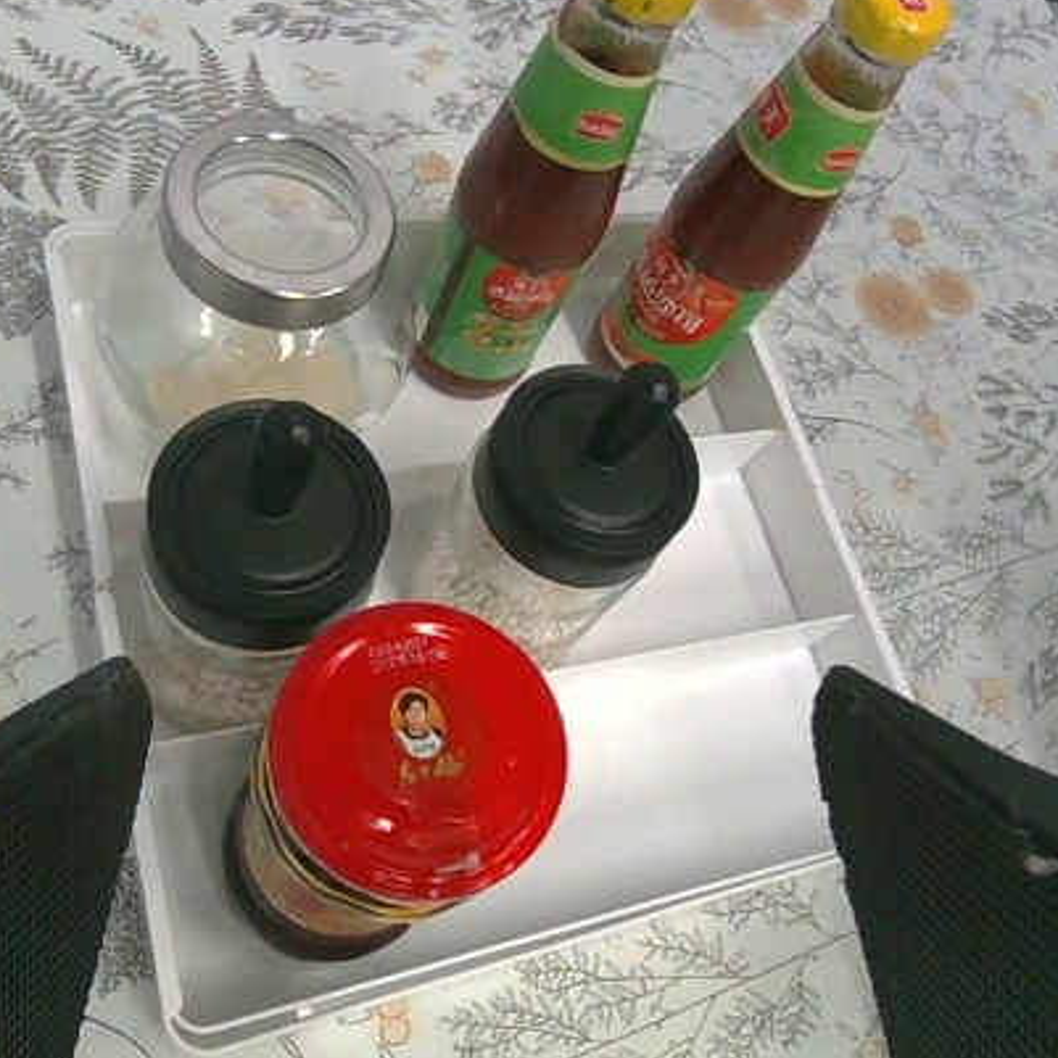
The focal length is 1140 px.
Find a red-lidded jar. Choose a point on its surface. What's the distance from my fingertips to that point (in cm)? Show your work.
Where the fingertips would meet: at (484, 686), depth ≈ 14.9 cm
Red-lidded jar: at (399, 800), depth ≈ 23.4 cm
Ahead = object depth - fingertip depth = 23.4 - 14.9 = 8.5 cm
Right of the fingertips ≈ -1.9 cm
Down from the fingertips ≈ 3.4 cm
Straight-line distance = sqrt(ahead^2 + right^2 + down^2) = sqrt(8.5^2 + (-1.9)^2 + 3.4^2) = 9.3 cm
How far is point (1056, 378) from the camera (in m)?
0.567
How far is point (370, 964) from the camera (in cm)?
34.9
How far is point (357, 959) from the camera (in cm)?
33.3
